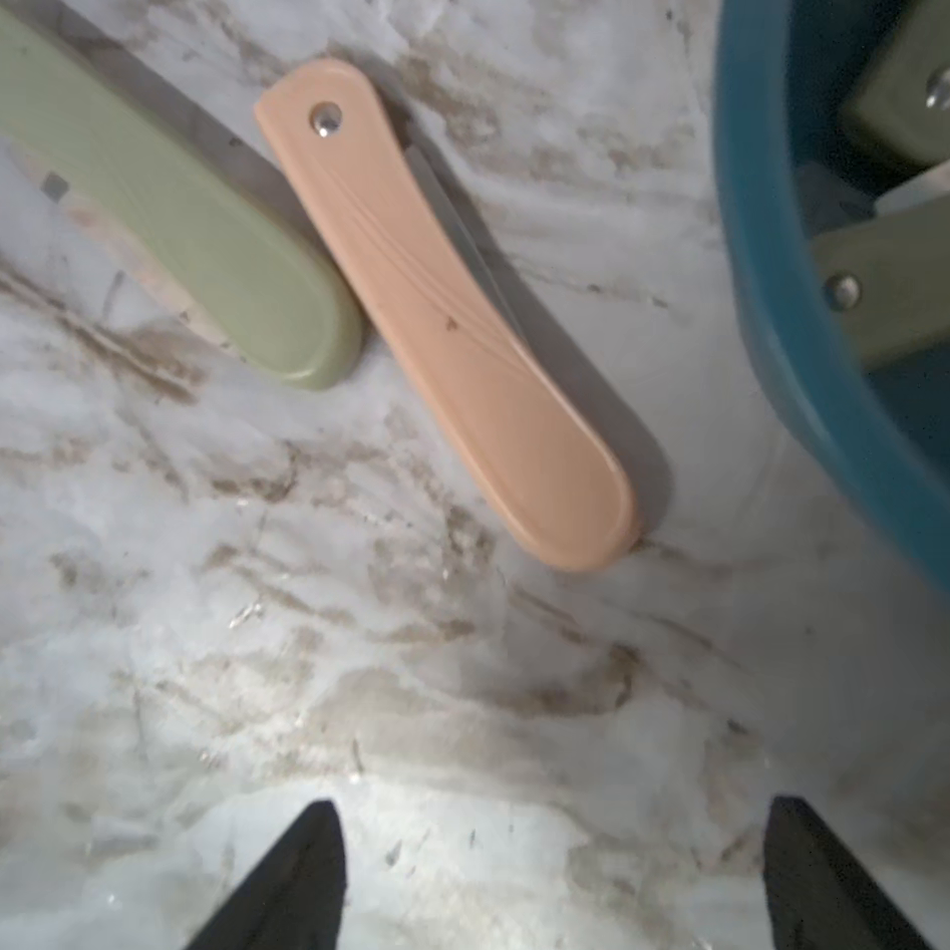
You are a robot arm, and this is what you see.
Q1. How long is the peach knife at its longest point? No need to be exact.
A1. 10 centimeters

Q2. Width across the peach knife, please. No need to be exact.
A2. 2 centimeters

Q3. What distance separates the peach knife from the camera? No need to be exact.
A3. 11 centimeters

